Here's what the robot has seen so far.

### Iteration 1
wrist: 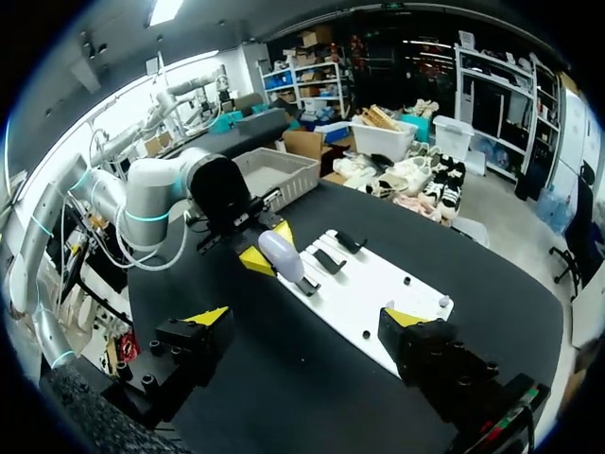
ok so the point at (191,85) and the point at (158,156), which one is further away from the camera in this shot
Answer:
the point at (158,156)

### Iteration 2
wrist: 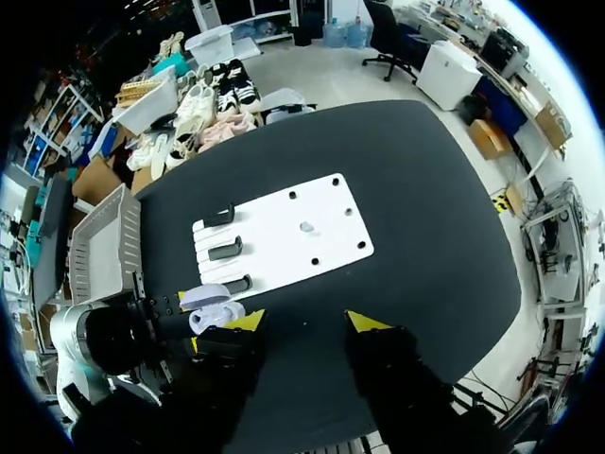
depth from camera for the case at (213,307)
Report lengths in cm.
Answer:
~14.9 cm
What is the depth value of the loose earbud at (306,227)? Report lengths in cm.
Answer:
~30.2 cm
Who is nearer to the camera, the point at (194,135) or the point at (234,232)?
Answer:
the point at (234,232)
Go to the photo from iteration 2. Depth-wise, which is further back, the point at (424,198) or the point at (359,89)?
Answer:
the point at (359,89)
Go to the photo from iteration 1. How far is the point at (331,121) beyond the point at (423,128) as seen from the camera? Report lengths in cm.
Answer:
~201.0 cm

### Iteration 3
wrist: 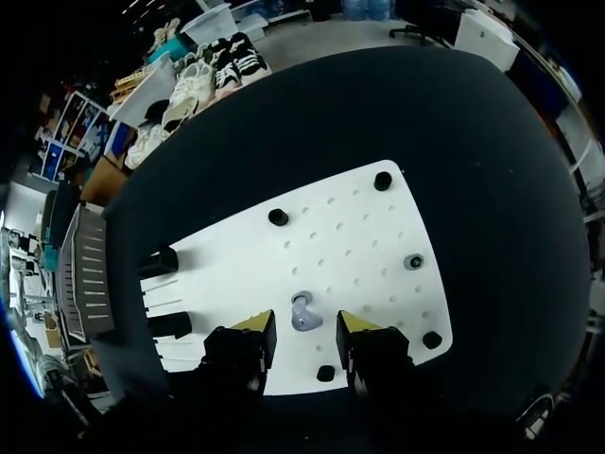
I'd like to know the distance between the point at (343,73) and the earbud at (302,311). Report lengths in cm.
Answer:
~24.8 cm
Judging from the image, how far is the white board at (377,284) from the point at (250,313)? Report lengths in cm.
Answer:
~9.8 cm
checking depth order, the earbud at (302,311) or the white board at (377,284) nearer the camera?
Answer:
the earbud
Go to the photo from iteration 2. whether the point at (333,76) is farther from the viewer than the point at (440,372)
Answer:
yes
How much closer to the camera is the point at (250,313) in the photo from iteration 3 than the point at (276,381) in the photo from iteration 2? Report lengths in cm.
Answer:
13.2 cm
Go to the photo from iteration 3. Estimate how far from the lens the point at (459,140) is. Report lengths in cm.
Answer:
~13.4 cm
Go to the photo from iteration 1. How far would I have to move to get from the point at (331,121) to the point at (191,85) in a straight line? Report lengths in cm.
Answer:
~277.1 cm
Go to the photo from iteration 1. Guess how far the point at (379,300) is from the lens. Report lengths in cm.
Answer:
~30.2 cm
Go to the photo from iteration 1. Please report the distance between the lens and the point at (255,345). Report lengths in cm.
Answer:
~28.7 cm
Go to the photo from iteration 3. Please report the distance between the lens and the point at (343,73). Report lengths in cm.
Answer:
~17.2 cm
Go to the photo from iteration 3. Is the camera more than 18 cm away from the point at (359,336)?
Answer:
no
